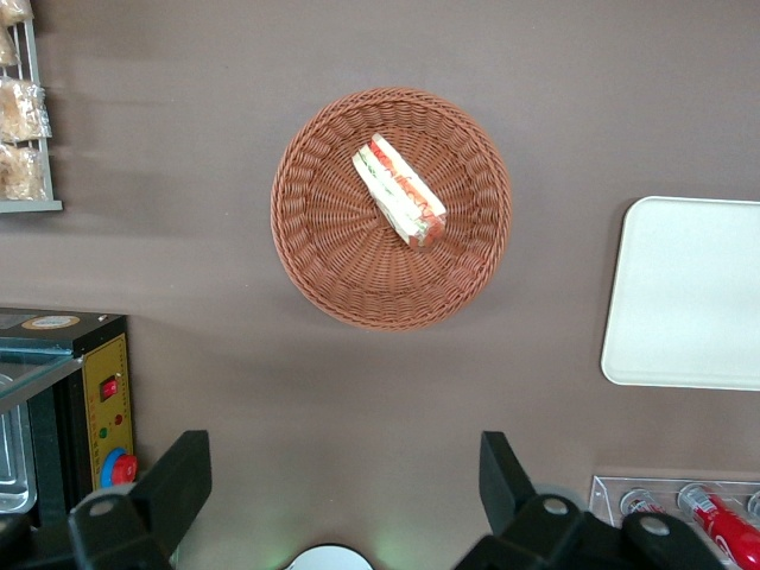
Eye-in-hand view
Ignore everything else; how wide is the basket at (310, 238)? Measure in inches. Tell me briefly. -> The basket at (310, 238): about 11.5 inches.
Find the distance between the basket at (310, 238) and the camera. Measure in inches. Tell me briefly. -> Looks like 24.0 inches.
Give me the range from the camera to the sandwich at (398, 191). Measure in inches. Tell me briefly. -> 20.2 inches.
